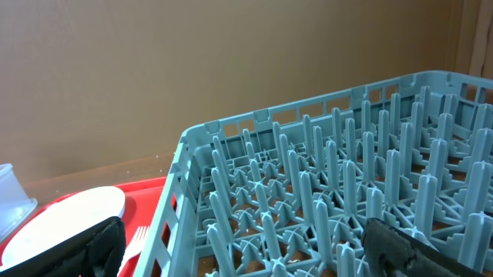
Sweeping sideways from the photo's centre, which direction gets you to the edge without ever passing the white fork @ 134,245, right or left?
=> Right.
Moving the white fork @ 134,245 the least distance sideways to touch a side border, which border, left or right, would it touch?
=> Left.
